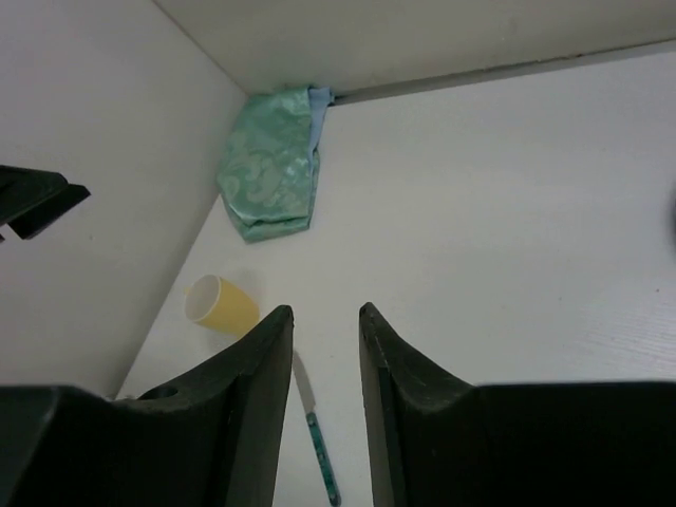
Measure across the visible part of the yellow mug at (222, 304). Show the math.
True span ≈ 7.3 cm
Opposite edges: (211, 328), (233, 285)
Span in the image = sqrt((233 - 211)^2 + (328 - 285)^2) = 48 px
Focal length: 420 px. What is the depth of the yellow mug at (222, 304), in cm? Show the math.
Depth = focal length * true span / span in the image = 420 * 7.3 / 48 = 63.9 cm
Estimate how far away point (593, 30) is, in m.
0.564
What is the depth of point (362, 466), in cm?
48.5
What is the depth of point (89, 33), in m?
0.734
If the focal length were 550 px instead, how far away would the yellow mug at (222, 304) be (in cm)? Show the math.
Depth = focal length * true span / span in the image = 550 * 7.3 / 48 = 83.6 cm
